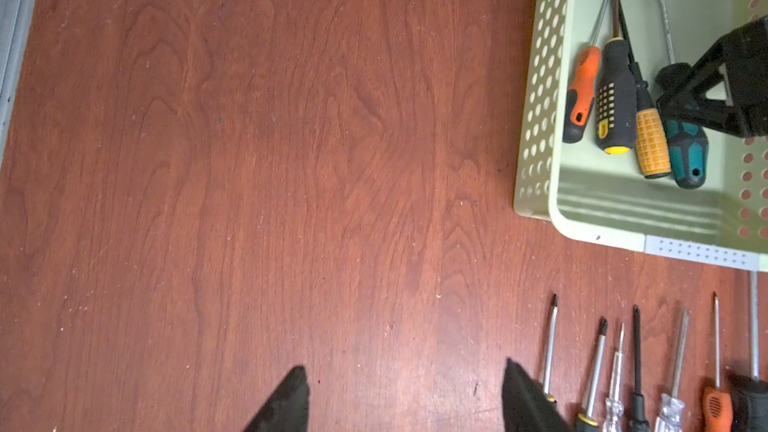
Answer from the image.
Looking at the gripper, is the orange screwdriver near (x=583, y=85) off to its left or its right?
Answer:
Pretty sure it's right.
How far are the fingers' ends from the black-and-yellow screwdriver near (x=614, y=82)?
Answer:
About 0.298 meters straight-line.
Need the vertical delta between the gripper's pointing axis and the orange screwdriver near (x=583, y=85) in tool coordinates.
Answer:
Around 0.017 meters up, I think.
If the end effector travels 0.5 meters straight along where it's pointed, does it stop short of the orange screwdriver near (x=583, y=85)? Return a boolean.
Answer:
false
